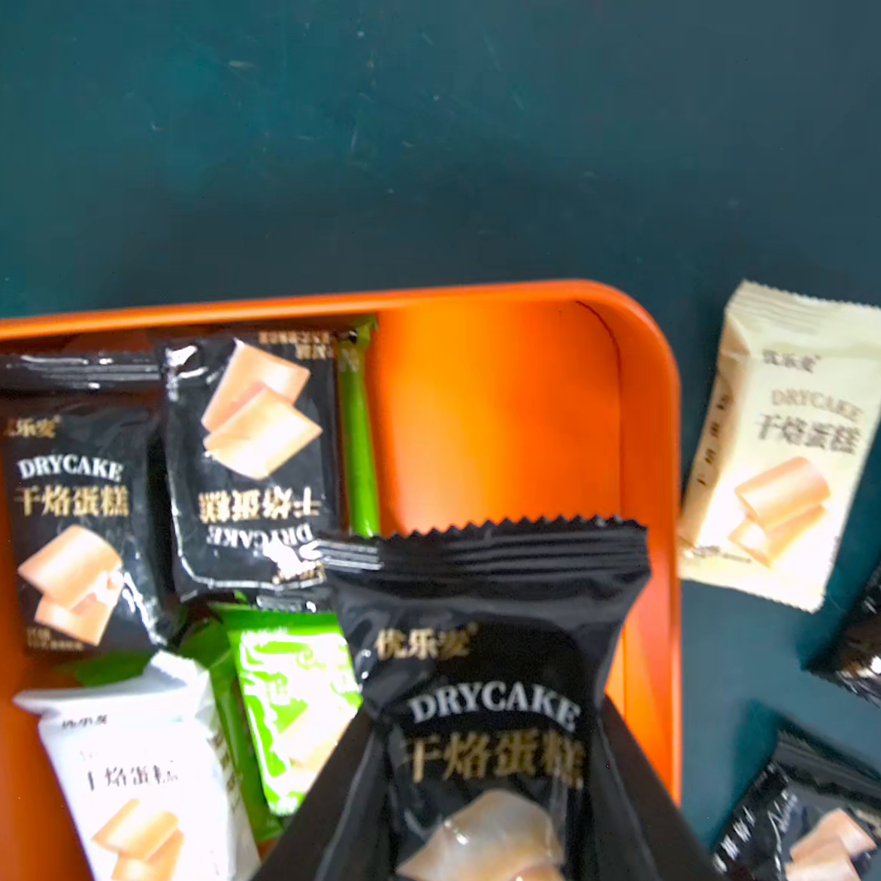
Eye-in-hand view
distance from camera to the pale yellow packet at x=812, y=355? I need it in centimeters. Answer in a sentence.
The estimated depth of the pale yellow packet at x=812, y=355 from the camera is 15 centimeters.
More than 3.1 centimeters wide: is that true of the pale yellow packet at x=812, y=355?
yes
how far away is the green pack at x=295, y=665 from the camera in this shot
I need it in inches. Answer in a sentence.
The green pack at x=295, y=665 is at a depth of 6 inches.
